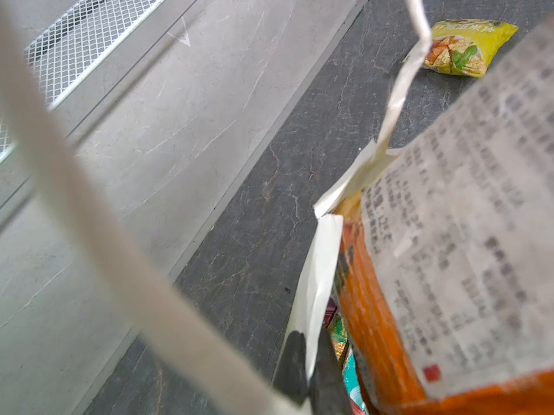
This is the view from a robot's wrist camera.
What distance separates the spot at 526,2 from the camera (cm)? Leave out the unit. 43.7
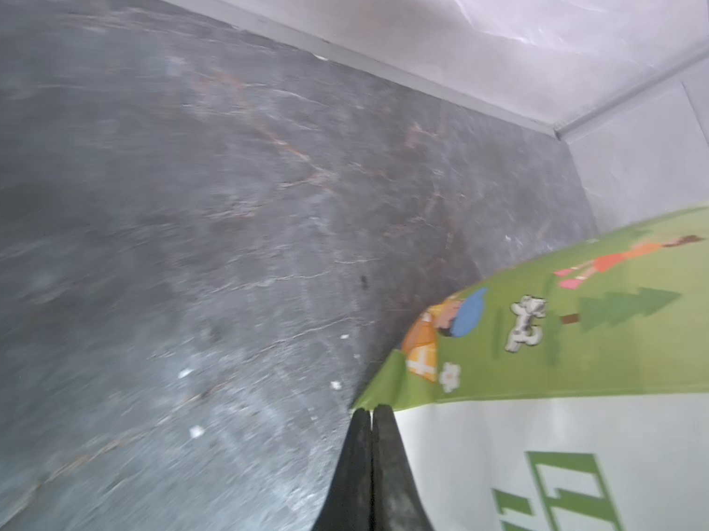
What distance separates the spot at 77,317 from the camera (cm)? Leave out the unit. 13.3
